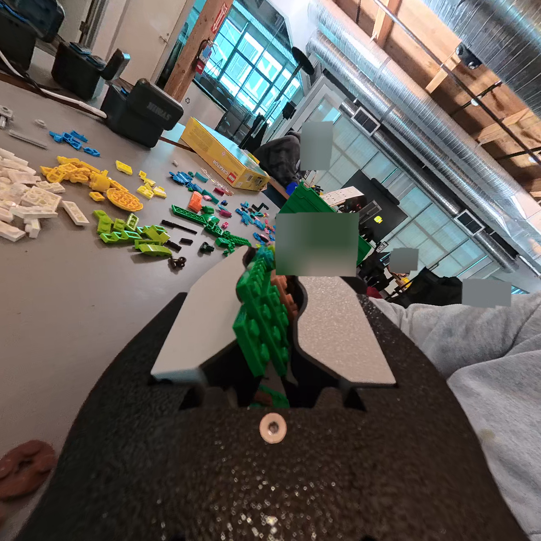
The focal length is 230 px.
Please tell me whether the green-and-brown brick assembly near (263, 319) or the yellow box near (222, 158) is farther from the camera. The yellow box, it's more distant.
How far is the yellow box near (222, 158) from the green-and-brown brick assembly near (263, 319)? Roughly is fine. Around 24 in, point to point.
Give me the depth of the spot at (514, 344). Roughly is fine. That's 11 in.
